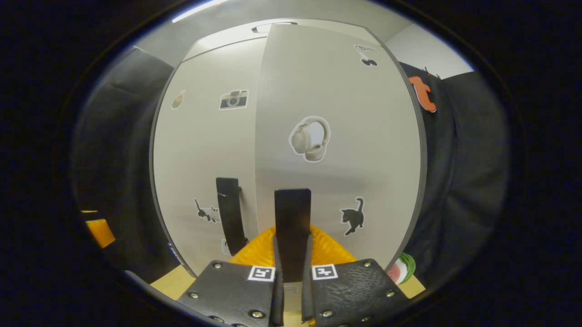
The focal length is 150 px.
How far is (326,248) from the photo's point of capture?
0.309ft

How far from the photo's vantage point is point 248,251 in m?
0.088

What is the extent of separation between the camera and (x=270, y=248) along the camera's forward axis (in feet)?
0.317

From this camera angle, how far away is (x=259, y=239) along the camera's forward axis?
0.110m

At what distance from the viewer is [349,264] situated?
0.063 m

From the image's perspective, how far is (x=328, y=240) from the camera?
10.6 centimetres

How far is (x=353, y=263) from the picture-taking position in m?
0.063
